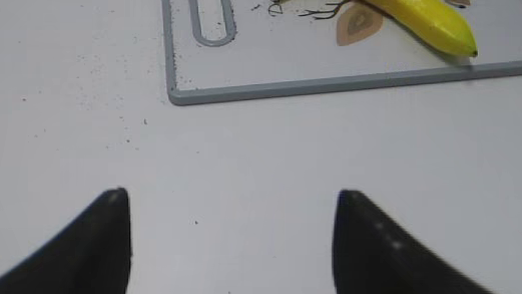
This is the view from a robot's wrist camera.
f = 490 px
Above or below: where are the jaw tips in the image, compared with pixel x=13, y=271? In the image, the jaw tips are above pixel x=13, y=271.
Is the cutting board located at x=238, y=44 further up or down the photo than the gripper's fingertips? In the photo, the cutting board located at x=238, y=44 appears further up.
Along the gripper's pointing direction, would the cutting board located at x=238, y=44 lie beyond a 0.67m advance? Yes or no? no
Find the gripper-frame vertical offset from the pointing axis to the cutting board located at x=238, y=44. It's 0.042m down.
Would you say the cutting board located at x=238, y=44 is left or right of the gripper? From what I can see, right.
